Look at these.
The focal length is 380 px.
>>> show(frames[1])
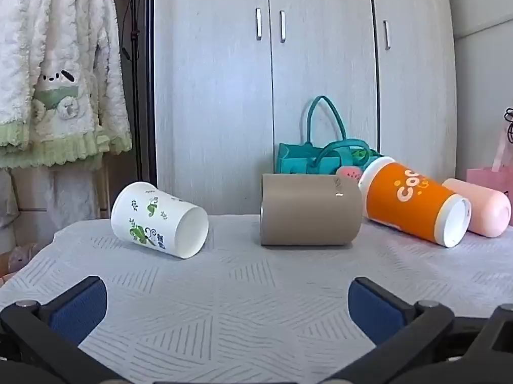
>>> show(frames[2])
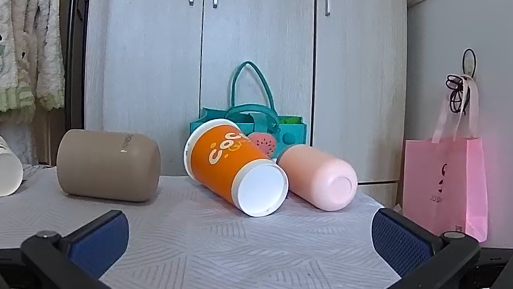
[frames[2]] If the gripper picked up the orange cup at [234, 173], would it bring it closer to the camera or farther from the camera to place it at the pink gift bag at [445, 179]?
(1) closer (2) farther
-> (2) farther
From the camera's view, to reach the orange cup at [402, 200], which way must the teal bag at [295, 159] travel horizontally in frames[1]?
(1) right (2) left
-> (1) right
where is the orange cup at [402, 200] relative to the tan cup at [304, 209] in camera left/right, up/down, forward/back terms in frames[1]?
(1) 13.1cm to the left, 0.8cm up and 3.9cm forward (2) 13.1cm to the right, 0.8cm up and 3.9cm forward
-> (2) 13.1cm to the right, 0.8cm up and 3.9cm forward
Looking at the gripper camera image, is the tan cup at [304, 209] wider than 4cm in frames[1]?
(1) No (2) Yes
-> (2) Yes
